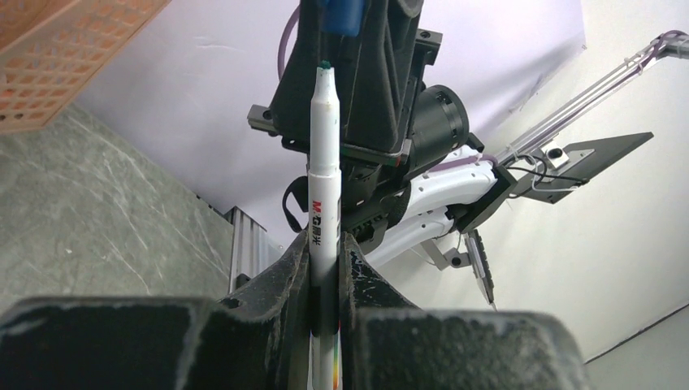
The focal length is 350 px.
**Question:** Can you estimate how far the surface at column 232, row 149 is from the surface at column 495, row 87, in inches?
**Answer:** Approximately 23.4 in.

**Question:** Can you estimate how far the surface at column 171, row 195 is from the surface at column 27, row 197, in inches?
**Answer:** Approximately 8.7 in.

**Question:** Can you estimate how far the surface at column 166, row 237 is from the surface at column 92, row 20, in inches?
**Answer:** Approximately 11.1 in.

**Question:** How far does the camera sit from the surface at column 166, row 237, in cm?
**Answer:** Estimated at 49.9 cm.

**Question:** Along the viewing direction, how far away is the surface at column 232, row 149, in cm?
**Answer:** About 67.2 cm from the camera.

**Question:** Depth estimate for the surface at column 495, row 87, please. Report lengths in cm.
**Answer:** Somewhere near 79.6 cm.

